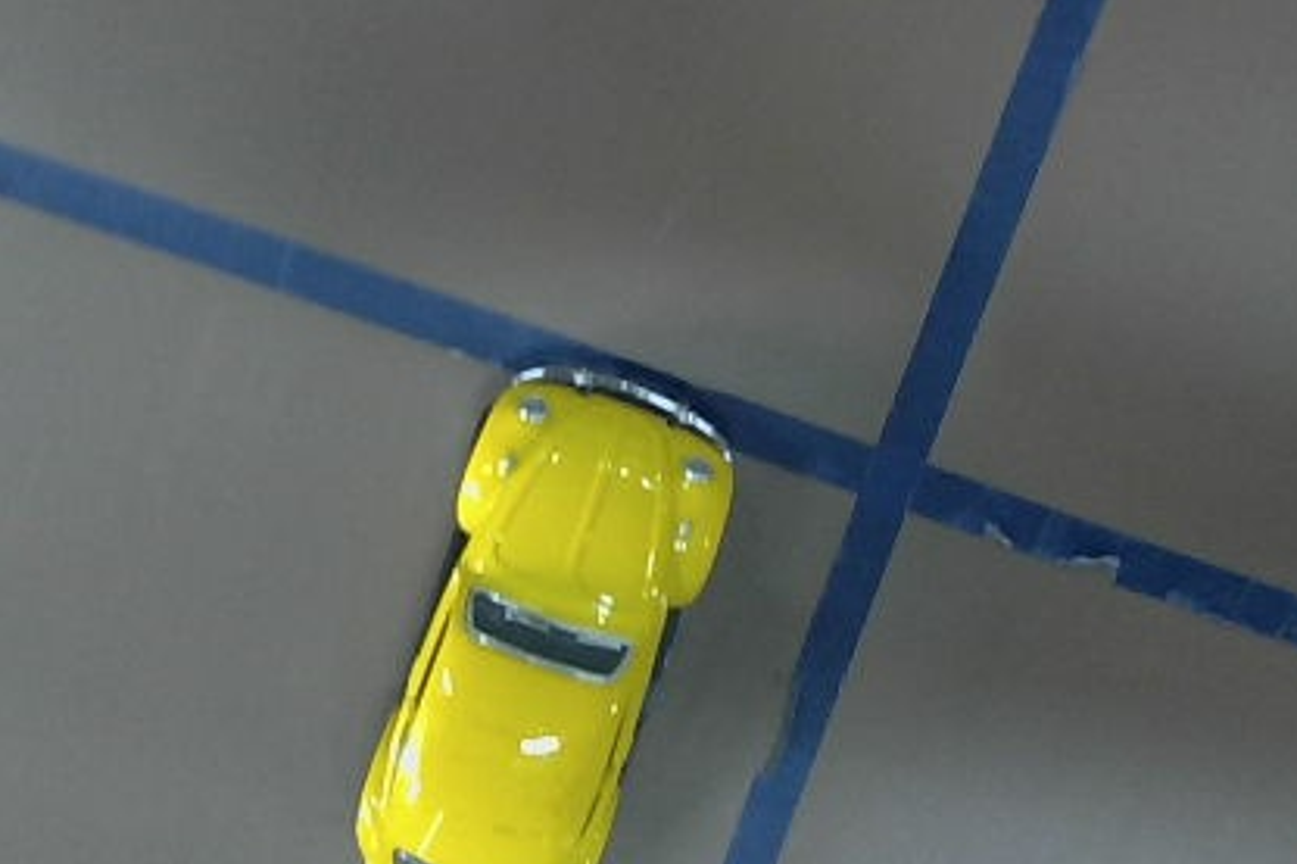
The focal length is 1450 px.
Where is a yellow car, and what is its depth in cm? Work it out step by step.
Location: (597, 485)
Edges: (431, 624), (643, 695)
Apparent size = √((643 − 431)² + (695 − 624)²) = 224 px
True size ≈ 4.0 cm
Distance = focal length × true size / apparent size = 1450 × 4.0 / 224 = 25.9 cm
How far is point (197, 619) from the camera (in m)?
0.288
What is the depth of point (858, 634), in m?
0.282
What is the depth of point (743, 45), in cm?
26.3
